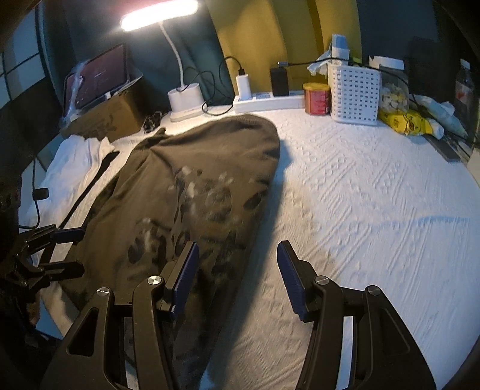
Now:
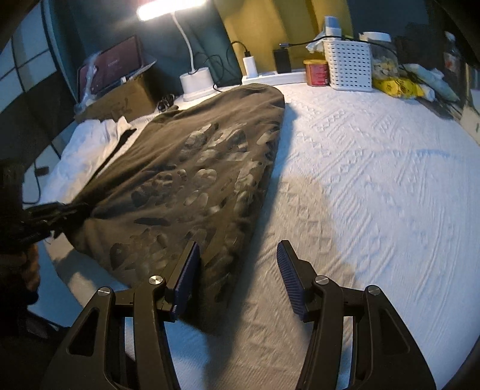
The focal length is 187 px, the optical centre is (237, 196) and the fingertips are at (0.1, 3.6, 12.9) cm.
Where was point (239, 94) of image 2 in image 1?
[230, 127]
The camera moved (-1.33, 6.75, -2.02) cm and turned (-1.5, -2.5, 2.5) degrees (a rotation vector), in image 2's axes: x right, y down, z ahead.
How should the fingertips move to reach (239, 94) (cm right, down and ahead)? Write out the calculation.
Same point in image 1: (230, 127)
Lens distortion: too large to triangulate
Estimated depth ≈ 29.0 cm
Right of the camera ≈ 0.3 cm
Down from the camera ≈ -17.7 cm
From the fingertips = (right, down, depth) - fingertips = (0.3, -17.7, 29.0) - (0.1, 3.6, 12.9) = (0.2, -21.3, 16.1) cm
Between the fingers? no
